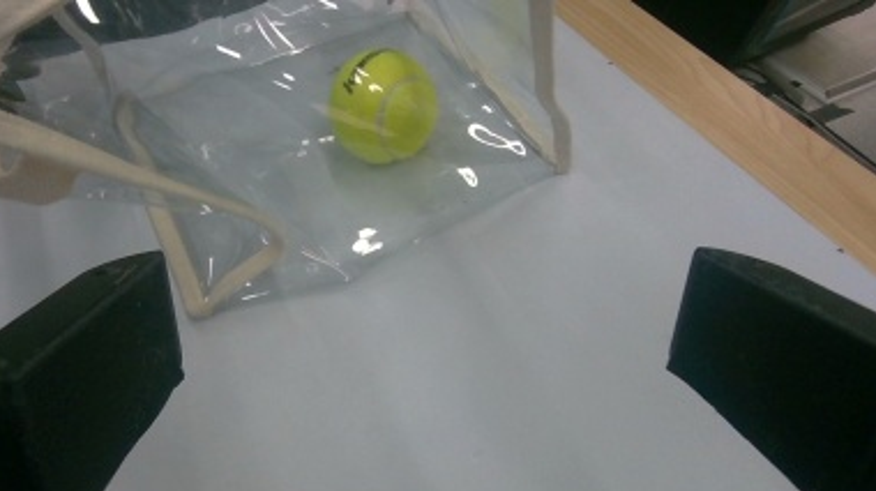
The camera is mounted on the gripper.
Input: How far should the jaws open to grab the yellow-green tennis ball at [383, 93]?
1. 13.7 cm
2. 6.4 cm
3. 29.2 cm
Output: 2
